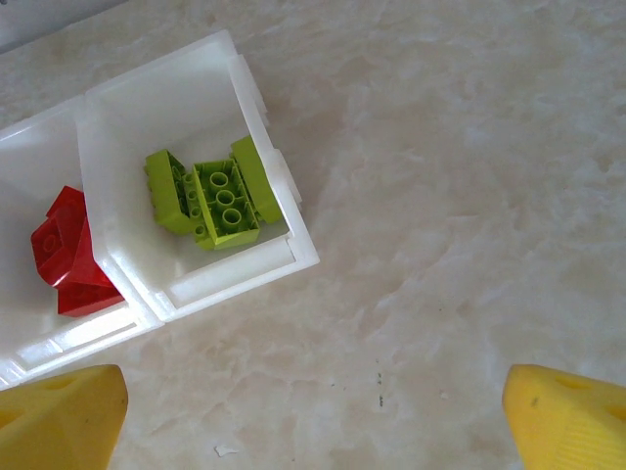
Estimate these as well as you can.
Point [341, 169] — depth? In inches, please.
12.5 in, roughly.
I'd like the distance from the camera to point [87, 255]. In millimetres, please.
It's about 275 mm away.
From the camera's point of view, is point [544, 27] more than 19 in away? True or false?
false
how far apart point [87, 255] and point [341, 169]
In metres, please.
Somewhere around 0.202 m.
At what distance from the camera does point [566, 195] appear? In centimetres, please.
It's 27.4 cm away.
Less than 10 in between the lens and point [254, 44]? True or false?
false
